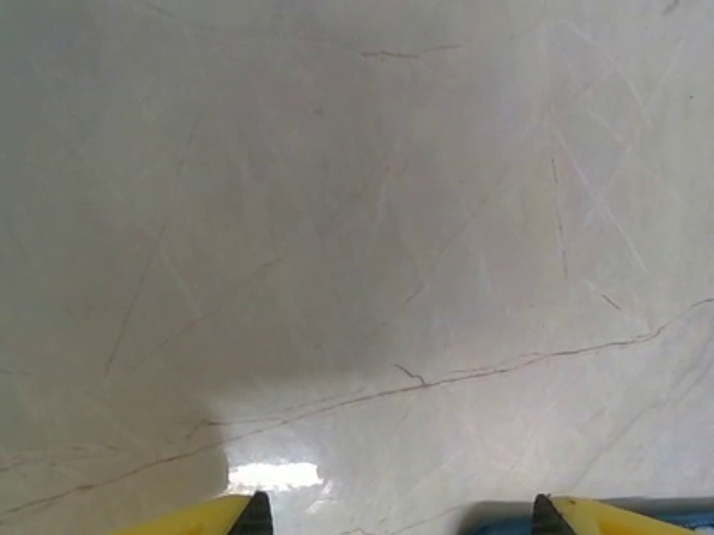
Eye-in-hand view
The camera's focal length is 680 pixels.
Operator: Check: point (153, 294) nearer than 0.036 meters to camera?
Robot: No
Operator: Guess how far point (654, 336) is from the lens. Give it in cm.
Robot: It's roughly 14.2 centimeters from the lens.
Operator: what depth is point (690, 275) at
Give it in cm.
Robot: It's roughly 14.2 centimeters from the lens.
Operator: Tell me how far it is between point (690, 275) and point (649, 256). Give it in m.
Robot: The distance is about 0.016 meters.
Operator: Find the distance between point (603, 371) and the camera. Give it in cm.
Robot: Somewhere near 13.6 centimeters.
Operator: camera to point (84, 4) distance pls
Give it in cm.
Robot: It's about 7.7 centimeters away.
